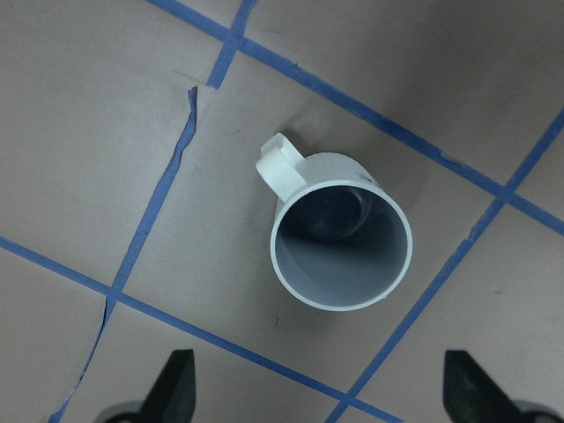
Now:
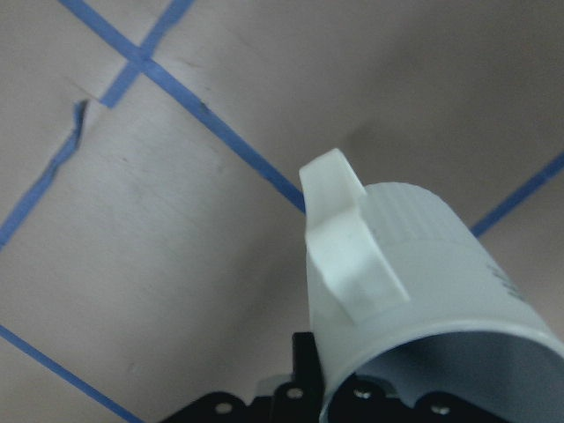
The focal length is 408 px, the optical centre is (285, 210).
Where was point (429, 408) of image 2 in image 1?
on the gripper
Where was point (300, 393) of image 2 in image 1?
on the gripper
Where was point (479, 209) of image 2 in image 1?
out of view
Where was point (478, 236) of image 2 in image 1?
out of view
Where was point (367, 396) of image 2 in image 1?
on the gripper
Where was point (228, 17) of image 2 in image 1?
out of view
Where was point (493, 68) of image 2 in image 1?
out of view
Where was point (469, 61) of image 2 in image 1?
out of view
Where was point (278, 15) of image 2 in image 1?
out of view
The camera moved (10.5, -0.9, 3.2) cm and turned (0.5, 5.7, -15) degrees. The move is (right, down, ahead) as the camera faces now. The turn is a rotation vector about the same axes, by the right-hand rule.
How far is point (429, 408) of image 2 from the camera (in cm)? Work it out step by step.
In image 1: it moves with the camera, so can't triangulate
Depth ≈ 10.5 cm
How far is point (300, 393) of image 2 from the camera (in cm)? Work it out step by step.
In image 1: it moves with the camera, so can't triangulate
Depth ≈ 11.3 cm
